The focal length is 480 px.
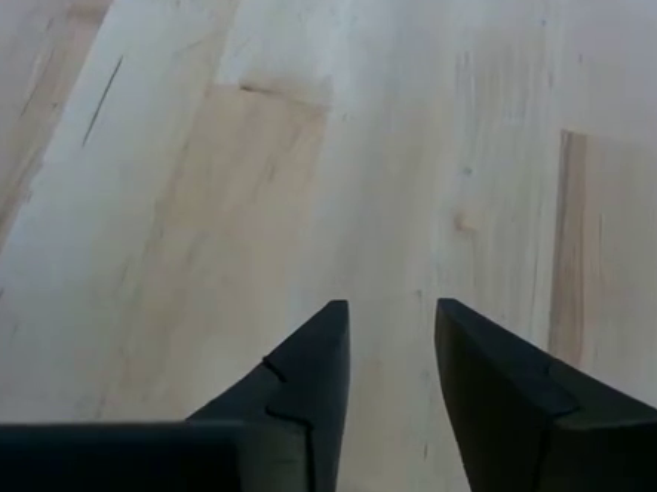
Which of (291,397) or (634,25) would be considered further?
(634,25)

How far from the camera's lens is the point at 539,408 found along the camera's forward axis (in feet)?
0.195

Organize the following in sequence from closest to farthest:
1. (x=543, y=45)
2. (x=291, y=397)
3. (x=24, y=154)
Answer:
1. (x=291, y=397)
2. (x=24, y=154)
3. (x=543, y=45)

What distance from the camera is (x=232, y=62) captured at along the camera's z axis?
18.1 centimetres

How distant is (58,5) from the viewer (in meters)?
0.185

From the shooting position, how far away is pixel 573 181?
0.564 ft

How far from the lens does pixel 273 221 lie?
16.3 centimetres

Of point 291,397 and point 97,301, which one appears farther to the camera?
point 97,301

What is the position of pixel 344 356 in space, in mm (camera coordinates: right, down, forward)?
(3, 21, 90)

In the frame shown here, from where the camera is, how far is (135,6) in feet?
0.612

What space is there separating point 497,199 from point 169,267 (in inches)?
4.47

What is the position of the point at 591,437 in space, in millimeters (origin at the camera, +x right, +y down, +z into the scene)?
(27, 20, 48)

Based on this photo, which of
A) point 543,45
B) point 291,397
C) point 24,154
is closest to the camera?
point 291,397

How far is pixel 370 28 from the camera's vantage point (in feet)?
0.618

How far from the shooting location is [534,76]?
18.5 cm

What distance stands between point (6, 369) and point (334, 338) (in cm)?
11.6

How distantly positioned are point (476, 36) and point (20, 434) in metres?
0.200

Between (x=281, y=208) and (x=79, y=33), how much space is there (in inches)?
4.01

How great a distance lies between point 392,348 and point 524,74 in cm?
12.0

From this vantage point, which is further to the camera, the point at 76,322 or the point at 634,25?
the point at 634,25

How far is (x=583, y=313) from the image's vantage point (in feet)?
0.516

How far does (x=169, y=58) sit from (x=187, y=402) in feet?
0.399

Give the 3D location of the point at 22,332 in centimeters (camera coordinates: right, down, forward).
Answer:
(-9.1, 2.6, 14.9)
